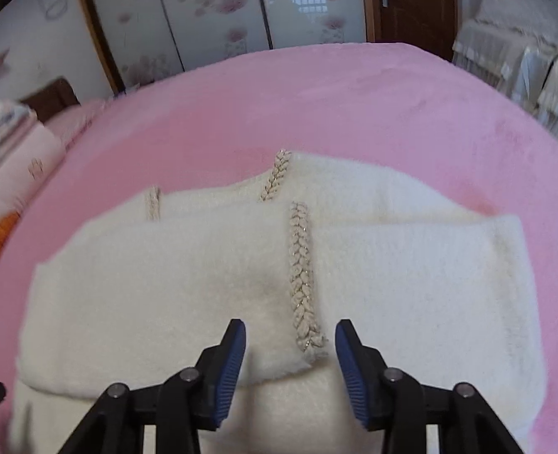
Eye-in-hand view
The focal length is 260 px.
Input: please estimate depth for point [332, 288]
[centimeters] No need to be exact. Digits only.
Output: 17
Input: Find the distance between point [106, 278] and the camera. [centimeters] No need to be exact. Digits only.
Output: 22
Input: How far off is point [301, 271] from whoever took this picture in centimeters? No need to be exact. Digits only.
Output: 18
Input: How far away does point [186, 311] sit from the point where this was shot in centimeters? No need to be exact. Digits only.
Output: 18
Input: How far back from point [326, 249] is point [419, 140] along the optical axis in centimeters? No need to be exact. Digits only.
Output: 11
